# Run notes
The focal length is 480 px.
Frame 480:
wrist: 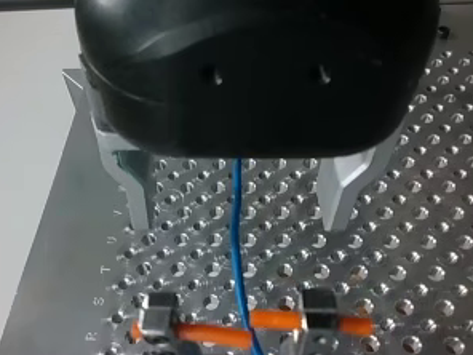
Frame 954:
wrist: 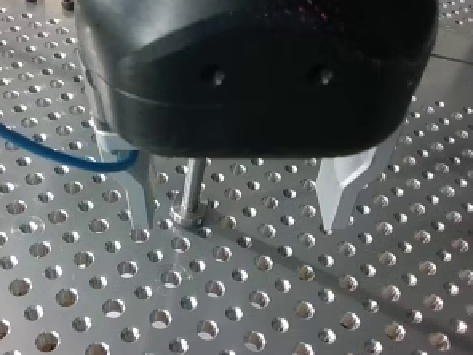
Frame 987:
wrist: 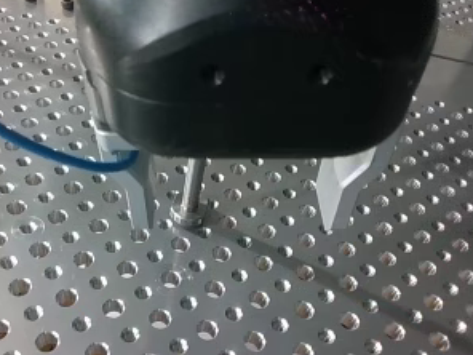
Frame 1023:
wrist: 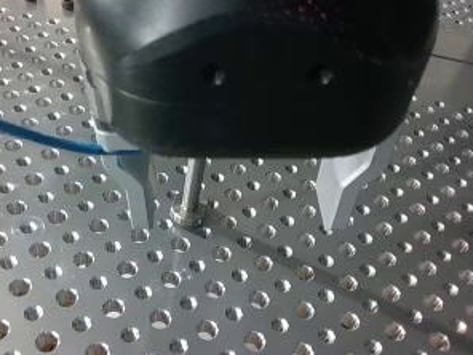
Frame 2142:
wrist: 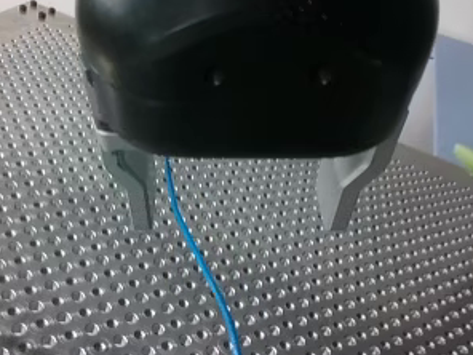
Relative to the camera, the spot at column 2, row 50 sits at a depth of fifty-eight centimetres.
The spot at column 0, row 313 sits thirty centimetres from the camera.
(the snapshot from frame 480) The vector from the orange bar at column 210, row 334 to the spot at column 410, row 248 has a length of twenty-two centimetres.
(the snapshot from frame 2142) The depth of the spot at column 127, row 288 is thirty-five centimetres.
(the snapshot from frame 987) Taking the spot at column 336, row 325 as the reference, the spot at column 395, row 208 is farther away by six centimetres.
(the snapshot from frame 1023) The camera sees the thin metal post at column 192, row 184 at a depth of twenty-three centimetres.
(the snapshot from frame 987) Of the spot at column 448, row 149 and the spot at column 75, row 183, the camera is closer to the spot at column 75, row 183.
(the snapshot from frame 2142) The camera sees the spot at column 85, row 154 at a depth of forty-six centimetres.
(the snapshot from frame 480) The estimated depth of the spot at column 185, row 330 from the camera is eight centimetres.
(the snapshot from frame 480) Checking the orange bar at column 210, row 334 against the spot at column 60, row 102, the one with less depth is the orange bar at column 210, row 334.
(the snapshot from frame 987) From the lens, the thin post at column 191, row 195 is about twenty-three centimetres away.
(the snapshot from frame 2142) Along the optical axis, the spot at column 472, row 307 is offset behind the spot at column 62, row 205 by eight centimetres.
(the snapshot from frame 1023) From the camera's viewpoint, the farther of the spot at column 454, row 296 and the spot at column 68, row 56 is the spot at column 68, row 56.
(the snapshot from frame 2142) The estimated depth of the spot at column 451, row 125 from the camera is ninety centimetres.
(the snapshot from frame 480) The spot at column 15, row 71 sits forty-two centimetres from the camera.
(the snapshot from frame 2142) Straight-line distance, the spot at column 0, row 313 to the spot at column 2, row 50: thirty-nine centimetres.
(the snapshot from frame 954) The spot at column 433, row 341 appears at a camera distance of twenty-two centimetres.
